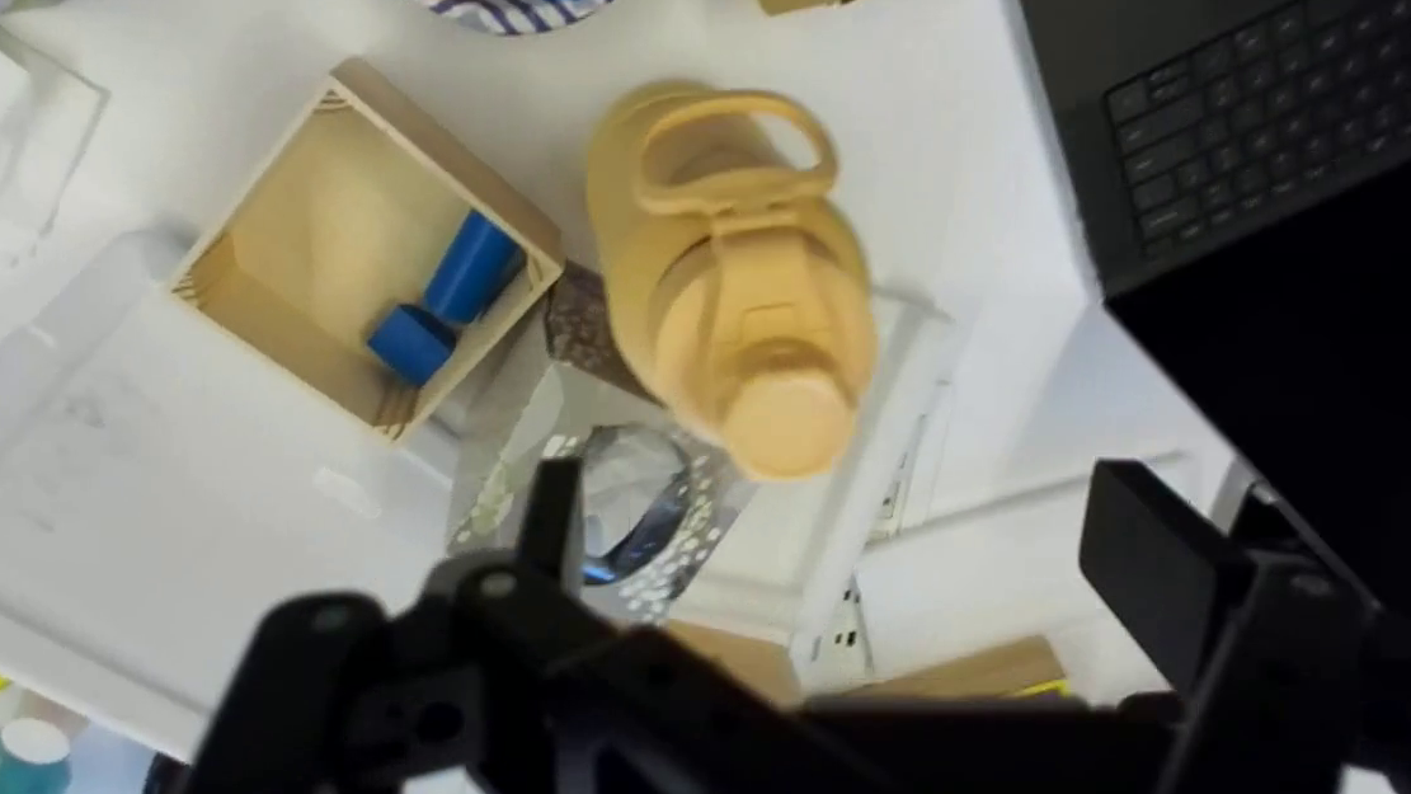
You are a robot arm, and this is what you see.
### A vertical partition drawn in the image halfway between the tall yellow bottle seen at (725, 269) and the longer blue cylinder seen at (473, 269) splits the picture in two. Which part holds the tall yellow bottle seen at (725, 269): left or right?
right

### If the picture were mirrored vertically, on which side of the longer blue cylinder seen at (473, 269) would the tall yellow bottle seen at (725, 269) show up, right or left?
right

### Suppose the image is mirrored across its vertical midline. Is the small dark-blue block seen at (410, 342) then right or left of centre?
right

### Would `dist(the small dark-blue block seen at (410, 342)) < dist(the tall yellow bottle seen at (725, 269))` evaluate to true, with dist measured from the camera?
no

